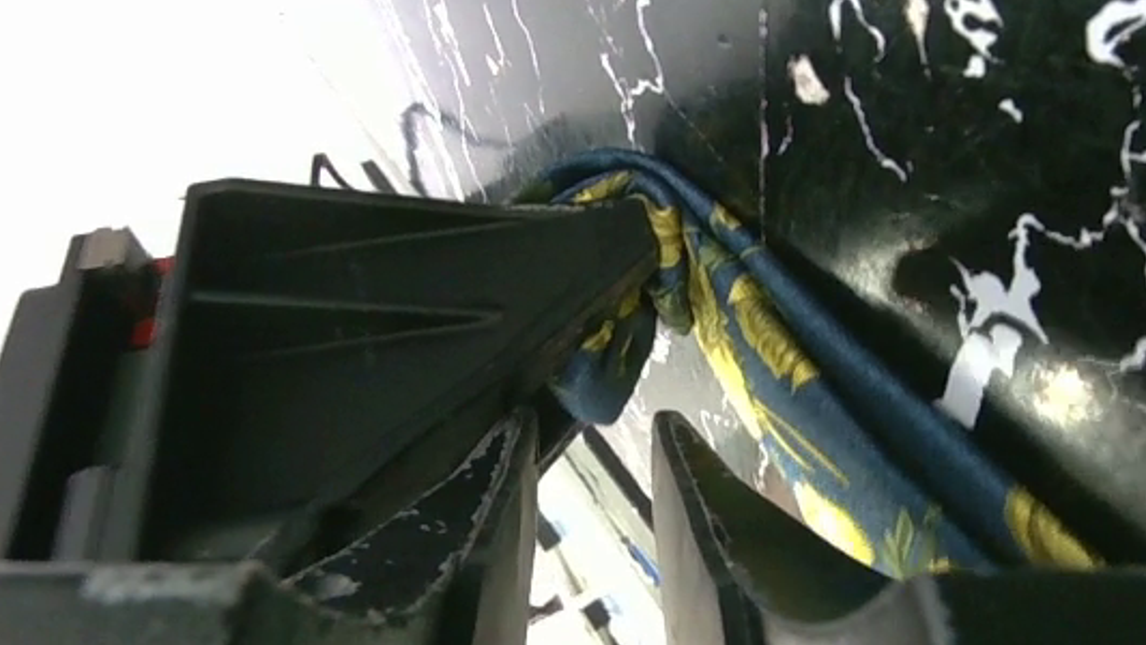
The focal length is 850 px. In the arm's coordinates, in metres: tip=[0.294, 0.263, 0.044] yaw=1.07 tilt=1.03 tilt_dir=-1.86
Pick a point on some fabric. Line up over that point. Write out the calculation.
Fabric: pixel (889, 478)
Going straight down, the gripper lands at: (721, 345)
Offset right in the picture ≈ 0.038 m
Offset up in the picture ≈ 0.018 m, ignoring height (the point only appears below the landing spot because of the viewpoint)
Picture right, in the arm's axes = (cos(yaw), sin(yaw)) = (cos(1.07), sin(1.07)) = (0.480, 0.877)
Picture up, in the arm's axes = (-sin(yaw), cos(yaw)) = (-0.877, 0.480)
Move = offset right * picture right + offset up * picture up = 0.038 * (0.480, 0.877) + 0.018 * (-0.877, 0.480) = (0.002, 0.042) m
New position = tip + move = (0.294, 0.263) + (0.002, 0.042) = (0.296, 0.305) m
Length of the move = sqrt(0.002^2 + 0.042^2) = 0.042 m
Already lined up (within 0.02 m)? 0.042 >= 0.02, so no
